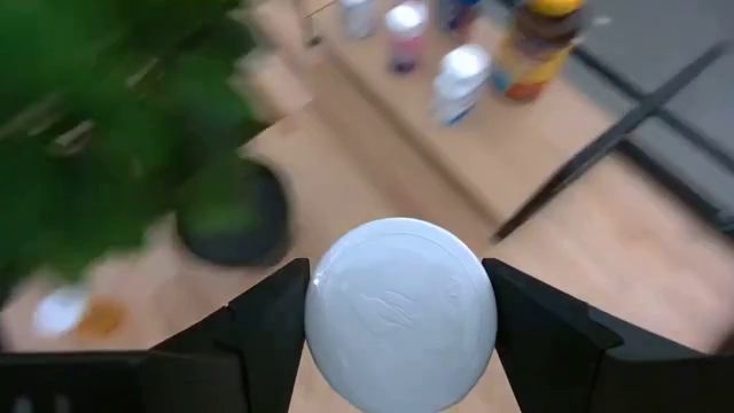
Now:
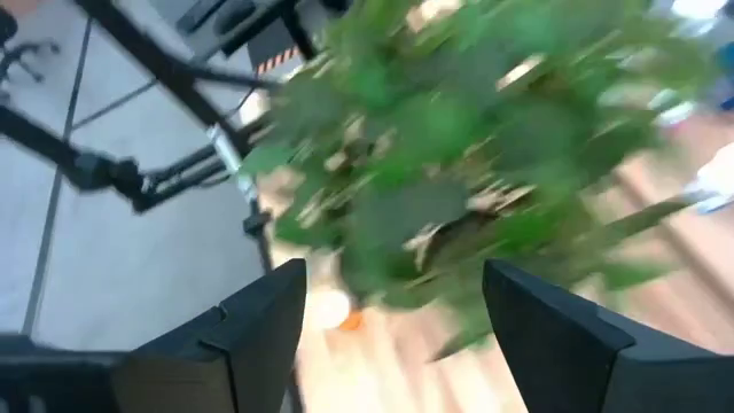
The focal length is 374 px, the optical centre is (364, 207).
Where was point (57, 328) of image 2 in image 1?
out of view
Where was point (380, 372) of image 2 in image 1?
hidden
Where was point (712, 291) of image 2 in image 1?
[465, 197]
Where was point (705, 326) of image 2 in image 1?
[463, 229]
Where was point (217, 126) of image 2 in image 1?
out of view
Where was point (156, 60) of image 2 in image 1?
out of view
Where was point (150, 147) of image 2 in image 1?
out of view
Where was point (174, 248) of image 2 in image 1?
out of view
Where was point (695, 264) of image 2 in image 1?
[451, 175]
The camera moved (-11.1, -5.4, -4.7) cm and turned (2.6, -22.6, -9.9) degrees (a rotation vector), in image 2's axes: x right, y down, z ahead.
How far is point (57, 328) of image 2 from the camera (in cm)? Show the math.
Match in image 1: out of view, so can't triangulate
Estimated depth: about 194.5 cm
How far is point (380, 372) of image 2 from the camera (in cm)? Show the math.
Match in image 1: hidden, so can't triangulate
Estimated depth: about 51.0 cm
